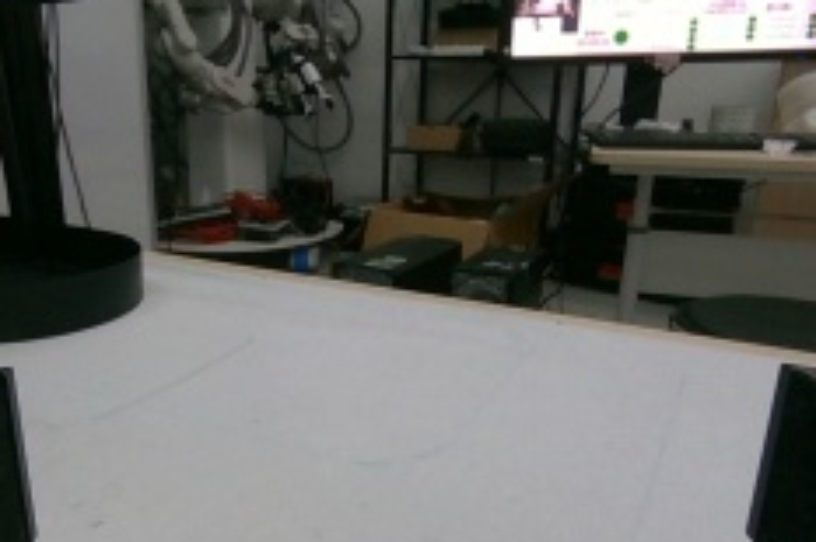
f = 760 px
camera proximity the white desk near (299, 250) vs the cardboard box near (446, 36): the white desk
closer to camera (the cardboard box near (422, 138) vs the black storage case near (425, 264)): the black storage case
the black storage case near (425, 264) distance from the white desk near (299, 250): 0.63 m
